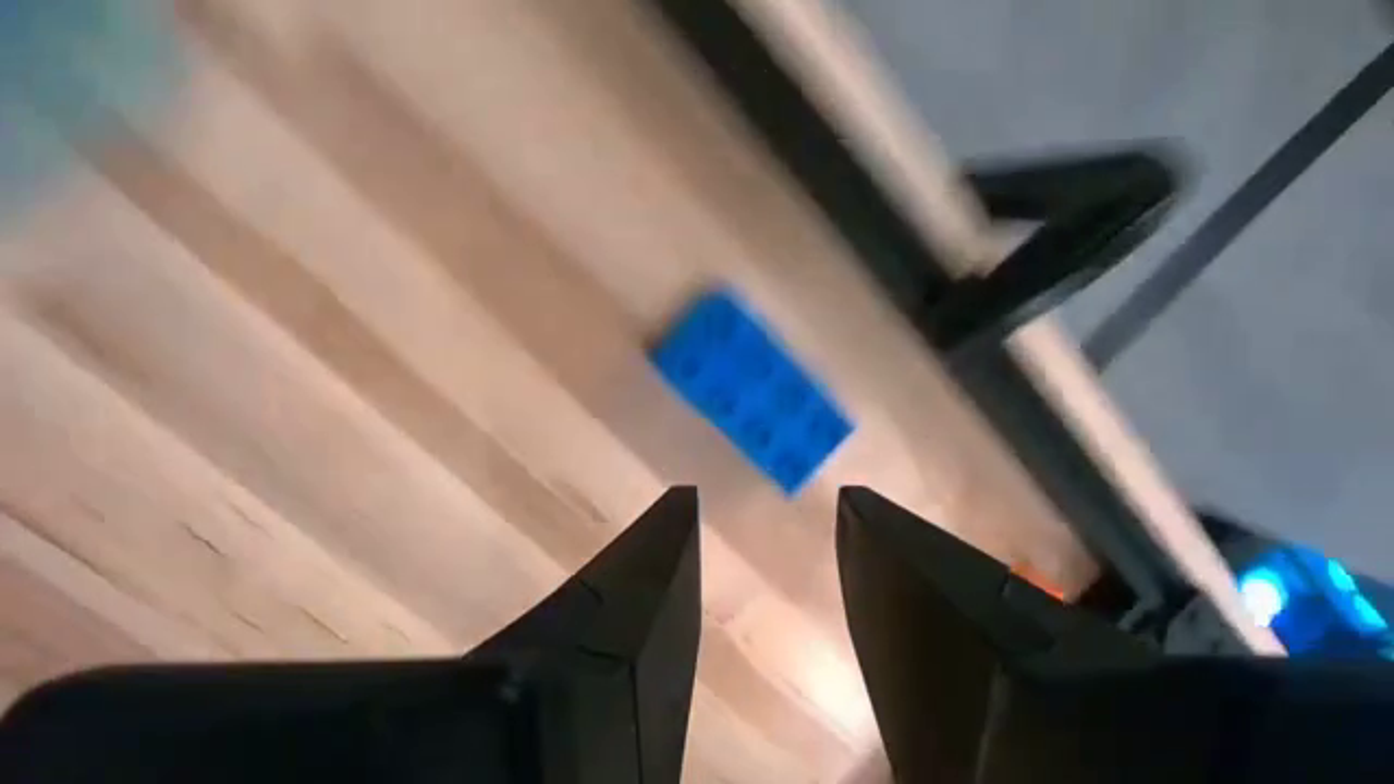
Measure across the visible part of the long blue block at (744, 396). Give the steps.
Actual span ≈ 3.2 cm
Endpoints: (715, 425), (789, 352)
Apparent span = sqrt((789 - 715)^2 + (425 - 352)^2) = 104 px
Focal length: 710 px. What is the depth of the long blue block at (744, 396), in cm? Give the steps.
Depth = focal length * actual span / apparent span = 710 * 3.2 / 104 = 21.8 cm
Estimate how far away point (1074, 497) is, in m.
0.27
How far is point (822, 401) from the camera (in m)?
0.23
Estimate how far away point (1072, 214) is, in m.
0.22
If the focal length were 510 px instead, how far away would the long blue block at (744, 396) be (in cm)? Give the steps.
Depth = focal length * actual span / apparent span = 510 * 3.2 / 104 = 15.7 cm
